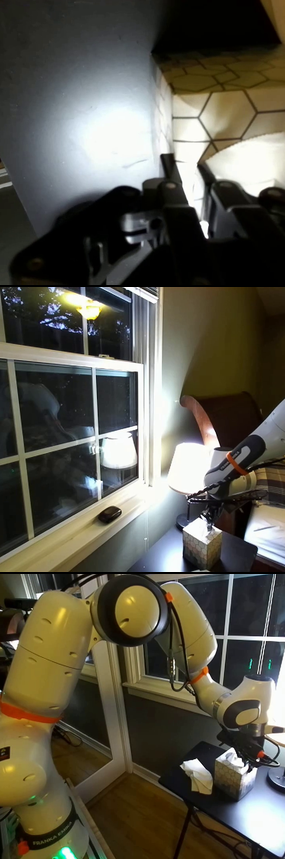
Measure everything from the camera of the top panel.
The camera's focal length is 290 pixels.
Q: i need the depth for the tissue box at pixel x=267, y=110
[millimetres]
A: 143 mm
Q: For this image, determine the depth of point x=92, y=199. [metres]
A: 0.317 m
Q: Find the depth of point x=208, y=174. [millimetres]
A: 142 mm
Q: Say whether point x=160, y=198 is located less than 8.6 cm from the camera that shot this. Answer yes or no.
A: No
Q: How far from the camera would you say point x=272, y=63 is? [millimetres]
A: 172 mm
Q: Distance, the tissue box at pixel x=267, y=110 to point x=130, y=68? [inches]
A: 5.8 in
